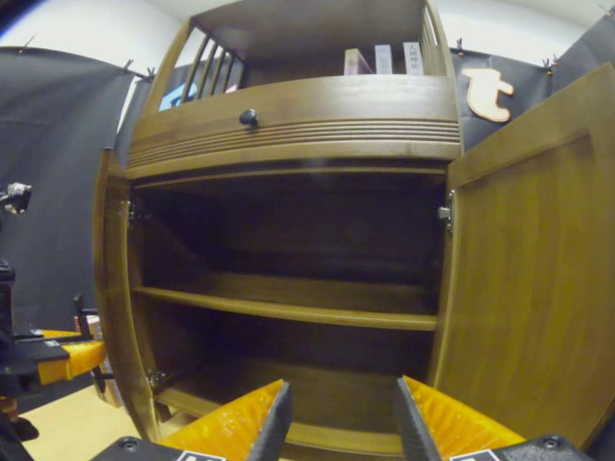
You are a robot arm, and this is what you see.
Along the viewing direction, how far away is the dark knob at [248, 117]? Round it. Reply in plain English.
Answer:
41 cm or so.
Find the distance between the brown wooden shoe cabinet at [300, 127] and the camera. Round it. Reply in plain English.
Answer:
It's 40 cm away.
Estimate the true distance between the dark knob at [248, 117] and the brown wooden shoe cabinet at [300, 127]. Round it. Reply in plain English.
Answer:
8 cm or so.
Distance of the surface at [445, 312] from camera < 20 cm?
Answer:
Nope.
